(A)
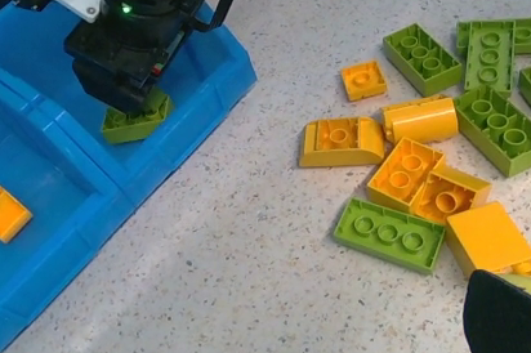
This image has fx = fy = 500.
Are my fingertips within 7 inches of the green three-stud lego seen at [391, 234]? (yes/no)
no
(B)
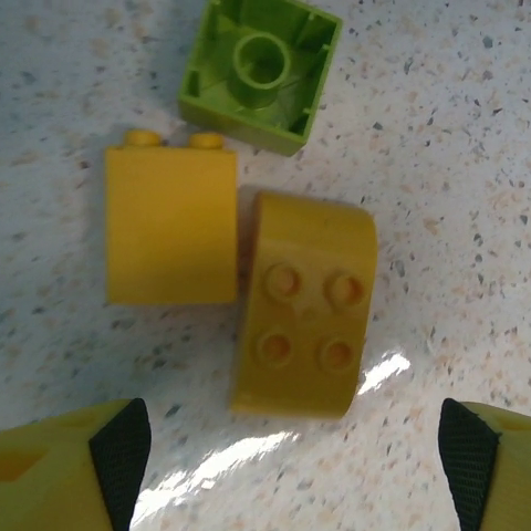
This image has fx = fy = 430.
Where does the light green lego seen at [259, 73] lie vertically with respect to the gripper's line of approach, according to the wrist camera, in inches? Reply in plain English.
Aligning the fingers with the light green lego seen at [259, 73], as seen in the wrist camera, takes a vertical move of 2.6 inches up.
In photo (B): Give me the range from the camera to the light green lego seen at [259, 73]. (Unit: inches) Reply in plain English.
From the lens, the light green lego seen at [259, 73] is about 4.4 inches away.
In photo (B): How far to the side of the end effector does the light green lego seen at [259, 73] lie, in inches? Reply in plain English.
To be in line with the light green lego seen at [259, 73], the fingertips should slide 0.4 inches left.
